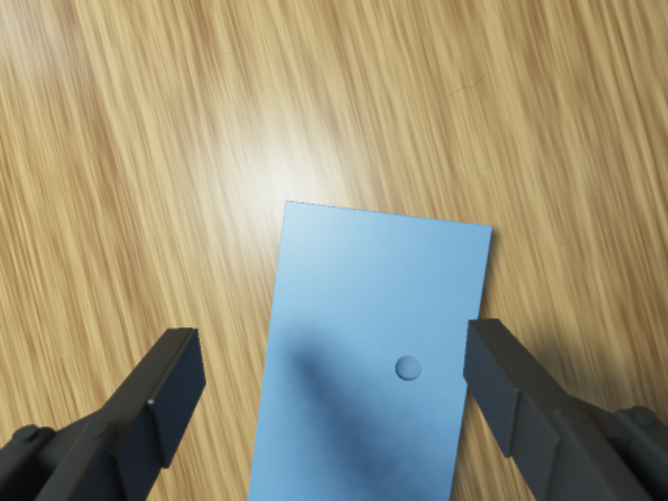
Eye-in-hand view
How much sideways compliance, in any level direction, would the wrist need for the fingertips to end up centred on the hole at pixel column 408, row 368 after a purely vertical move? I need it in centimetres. 3.4
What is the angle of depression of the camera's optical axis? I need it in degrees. 80
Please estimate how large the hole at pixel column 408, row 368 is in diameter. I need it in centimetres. 1.2
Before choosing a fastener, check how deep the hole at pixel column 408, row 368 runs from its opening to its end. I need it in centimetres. 0.4
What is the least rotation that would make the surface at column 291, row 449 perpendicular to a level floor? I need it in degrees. 90
